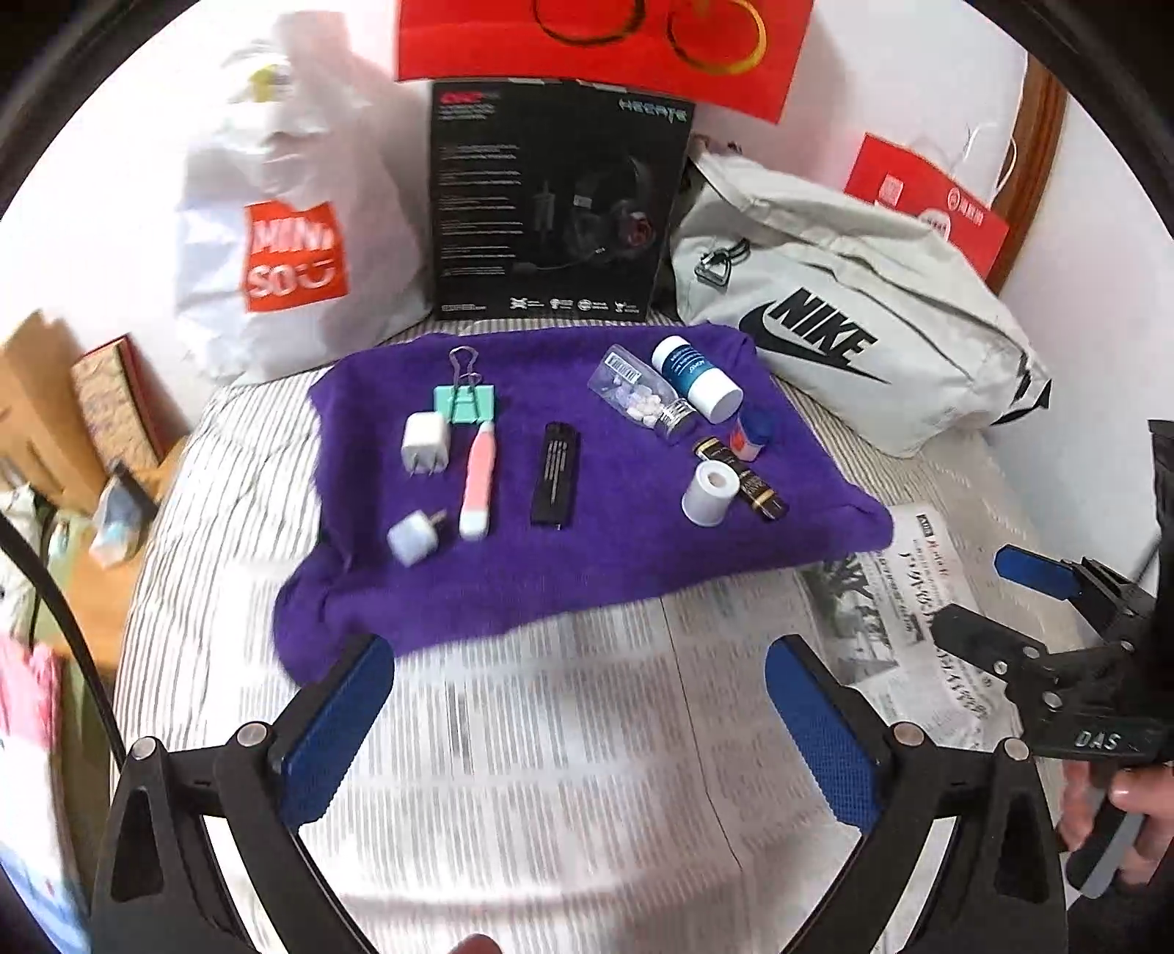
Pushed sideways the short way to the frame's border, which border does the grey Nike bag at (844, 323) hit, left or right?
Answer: right
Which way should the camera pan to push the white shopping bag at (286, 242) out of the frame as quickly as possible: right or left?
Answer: right
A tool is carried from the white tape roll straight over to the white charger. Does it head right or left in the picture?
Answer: left
